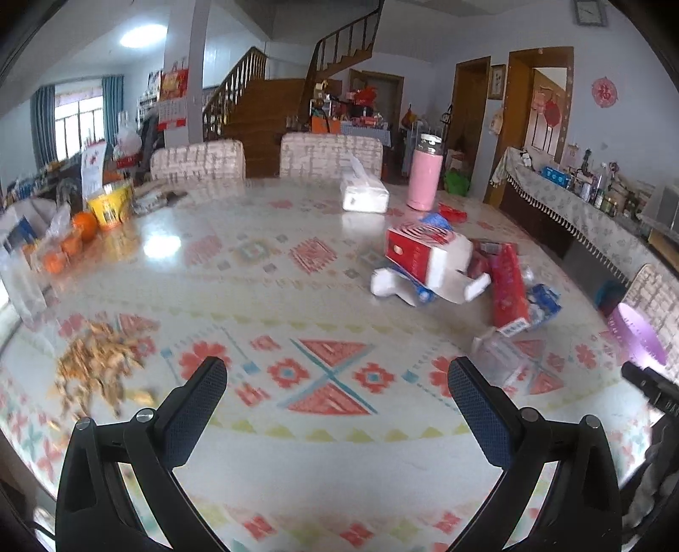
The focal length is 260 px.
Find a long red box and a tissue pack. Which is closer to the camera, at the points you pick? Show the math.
Long red box: at (509, 288), depth ≈ 28.6 cm
Tissue pack: at (365, 195), depth ≈ 52.6 cm
Depths: 28.6 < 52.6
Closer: long red box
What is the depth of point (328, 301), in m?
0.312
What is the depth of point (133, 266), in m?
0.339
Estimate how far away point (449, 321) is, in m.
0.296
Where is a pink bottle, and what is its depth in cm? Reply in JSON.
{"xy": [424, 178], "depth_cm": 54.6}
